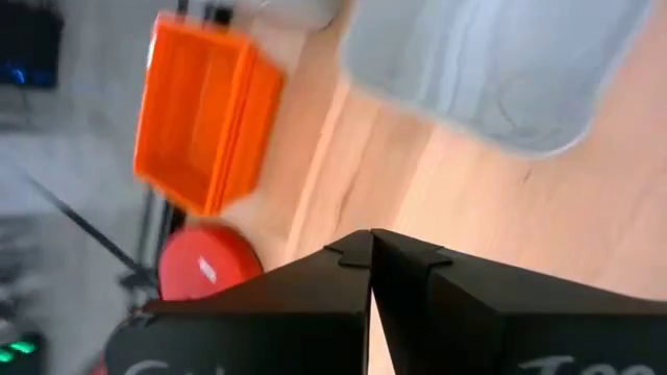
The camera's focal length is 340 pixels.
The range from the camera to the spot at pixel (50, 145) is 2250 millimeters.
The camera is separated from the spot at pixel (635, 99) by 183 millimeters.
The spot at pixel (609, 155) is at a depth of 191 millimeters.
